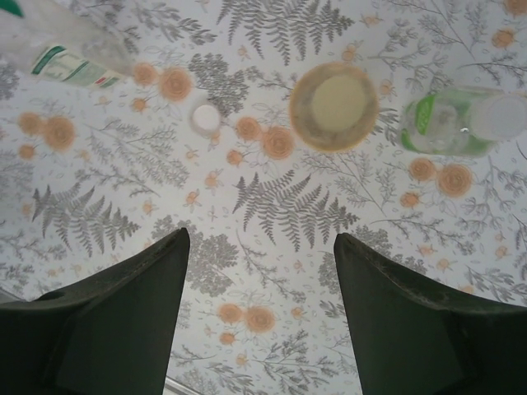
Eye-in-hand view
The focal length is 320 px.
Operator: If the image were flipped top-to-bottom, would the white cap at (206,118) lie to the right or left of the green bottle at (440,123)?
Robot: Left.
Operator: Which thirds line could the green bottle at (440,123) reach without crossing the centre of the frame: left or right?
Robot: Right.
Operator: Scanning the gripper right-to-left across the camera view, does it line up with the white cap at (206,118) after or before crossing where it is now?
Robot: After.
